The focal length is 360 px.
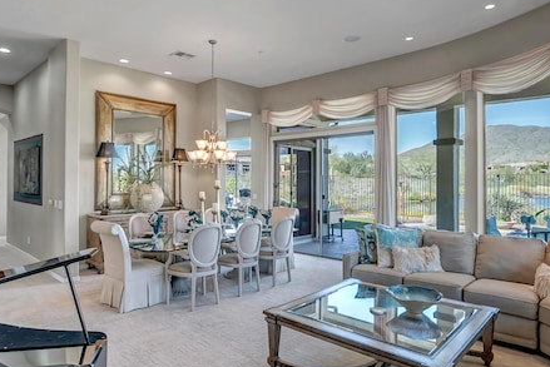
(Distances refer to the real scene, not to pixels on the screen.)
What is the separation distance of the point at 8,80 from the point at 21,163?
1812 millimetres

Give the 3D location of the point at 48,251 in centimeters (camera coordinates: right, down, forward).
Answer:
(-363, 108, 569)

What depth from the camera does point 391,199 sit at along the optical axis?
19.5ft

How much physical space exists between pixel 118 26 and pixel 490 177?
5403mm

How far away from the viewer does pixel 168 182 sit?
271 inches

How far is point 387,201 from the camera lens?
596 centimetres

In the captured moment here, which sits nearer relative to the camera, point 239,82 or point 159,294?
point 159,294

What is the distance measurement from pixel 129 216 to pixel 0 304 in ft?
7.01

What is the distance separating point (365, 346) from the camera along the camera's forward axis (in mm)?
2248

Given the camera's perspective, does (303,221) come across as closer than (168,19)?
No

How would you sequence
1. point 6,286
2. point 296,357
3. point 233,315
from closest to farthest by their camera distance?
point 296,357
point 233,315
point 6,286

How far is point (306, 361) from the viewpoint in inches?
116

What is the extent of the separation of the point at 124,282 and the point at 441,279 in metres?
3.32

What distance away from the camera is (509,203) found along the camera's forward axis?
197 inches

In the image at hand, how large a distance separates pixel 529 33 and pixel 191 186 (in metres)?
5.82

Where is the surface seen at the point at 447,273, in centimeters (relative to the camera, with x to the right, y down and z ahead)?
(183, 95, 395)

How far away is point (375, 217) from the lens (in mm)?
6111

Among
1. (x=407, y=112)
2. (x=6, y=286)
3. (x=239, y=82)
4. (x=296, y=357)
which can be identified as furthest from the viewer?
(x=239, y=82)

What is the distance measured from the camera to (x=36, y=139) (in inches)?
244

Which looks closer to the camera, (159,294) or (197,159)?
(159,294)

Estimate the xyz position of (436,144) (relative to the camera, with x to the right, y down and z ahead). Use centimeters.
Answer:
(249, -61, 572)

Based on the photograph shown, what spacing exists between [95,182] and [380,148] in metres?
4.78

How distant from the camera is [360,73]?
21.2ft
